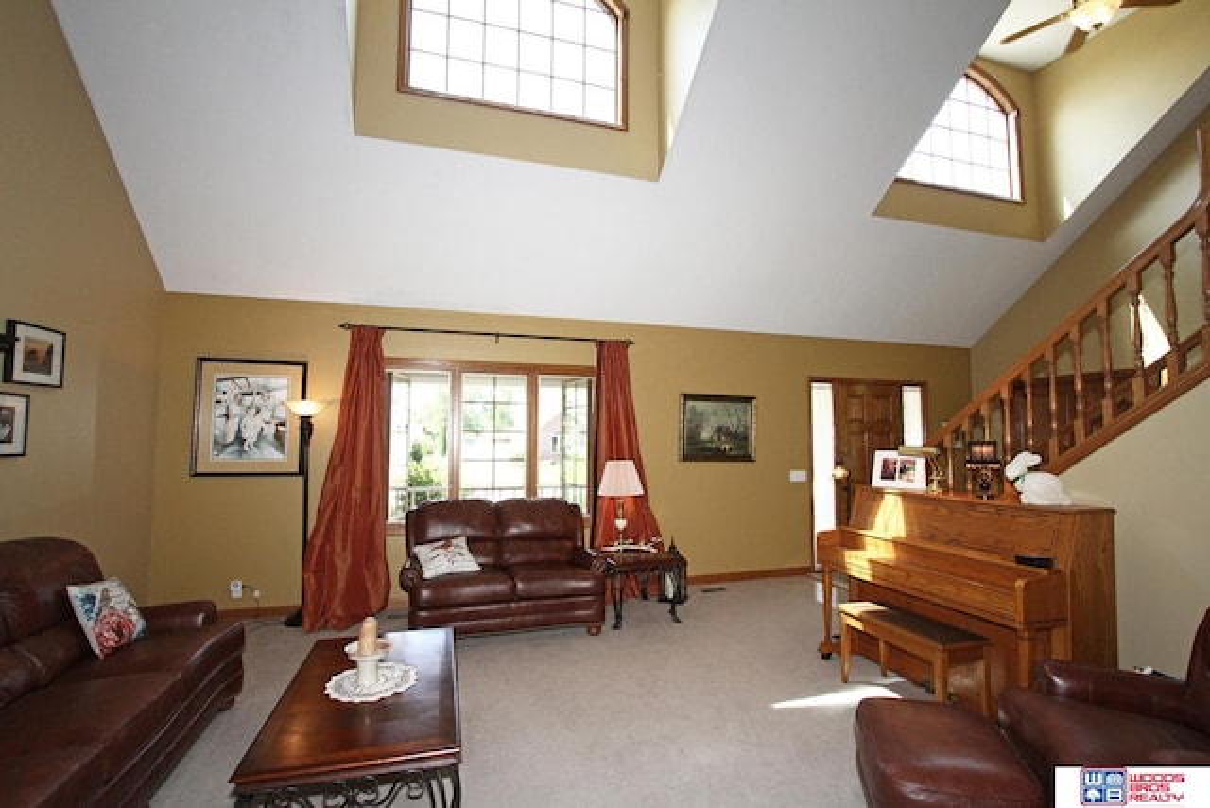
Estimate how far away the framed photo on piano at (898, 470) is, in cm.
379.8
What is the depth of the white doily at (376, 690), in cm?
226.6
